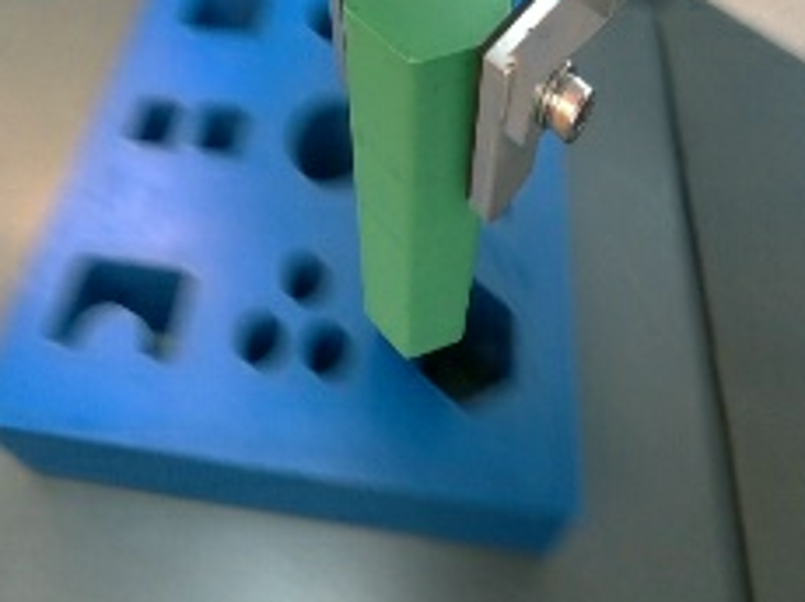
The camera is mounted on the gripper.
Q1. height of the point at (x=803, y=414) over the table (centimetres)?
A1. 3.1

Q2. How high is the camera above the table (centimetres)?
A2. 24.3

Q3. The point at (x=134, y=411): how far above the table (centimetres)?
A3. 4.9

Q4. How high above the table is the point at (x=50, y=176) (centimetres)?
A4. 0.0

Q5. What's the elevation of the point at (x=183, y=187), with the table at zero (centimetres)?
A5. 4.9

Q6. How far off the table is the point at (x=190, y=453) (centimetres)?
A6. 4.9

